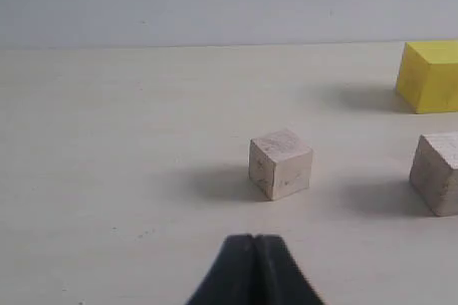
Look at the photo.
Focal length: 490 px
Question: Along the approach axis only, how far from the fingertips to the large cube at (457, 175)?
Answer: That'd be 246 millimeters.

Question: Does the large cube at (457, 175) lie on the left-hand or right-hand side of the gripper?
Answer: Hmm, right.

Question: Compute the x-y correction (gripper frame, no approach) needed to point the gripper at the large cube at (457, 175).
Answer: It's 155 millimeters to the right and 87 millimeters down in the gripper's frame.

